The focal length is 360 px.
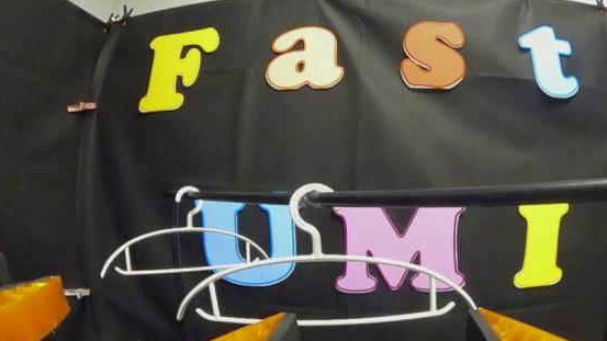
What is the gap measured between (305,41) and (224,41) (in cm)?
27.7

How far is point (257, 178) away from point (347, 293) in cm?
43.8

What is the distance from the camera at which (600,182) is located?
0.604ft

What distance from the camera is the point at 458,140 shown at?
91.4 cm

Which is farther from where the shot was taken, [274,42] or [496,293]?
[274,42]

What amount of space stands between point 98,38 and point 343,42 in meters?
0.90

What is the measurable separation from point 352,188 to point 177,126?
582 millimetres

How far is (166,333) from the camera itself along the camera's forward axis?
38.03 inches

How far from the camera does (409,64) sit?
0.97m

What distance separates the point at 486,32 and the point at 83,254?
1.53m

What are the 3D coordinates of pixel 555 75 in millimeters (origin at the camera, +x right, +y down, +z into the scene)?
(792, -348, 874)

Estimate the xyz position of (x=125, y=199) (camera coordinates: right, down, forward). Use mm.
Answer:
(-565, 104, 1007)

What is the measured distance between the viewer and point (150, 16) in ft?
3.61

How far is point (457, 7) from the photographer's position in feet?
3.20

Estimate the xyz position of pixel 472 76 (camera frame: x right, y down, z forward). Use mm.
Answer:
(495, -322, 928)

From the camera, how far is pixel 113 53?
1079 millimetres

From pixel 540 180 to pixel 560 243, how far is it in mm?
231

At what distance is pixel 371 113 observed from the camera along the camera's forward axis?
3.174 feet

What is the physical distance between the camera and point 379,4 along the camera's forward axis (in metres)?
1.02

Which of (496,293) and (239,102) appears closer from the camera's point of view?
(496,293)
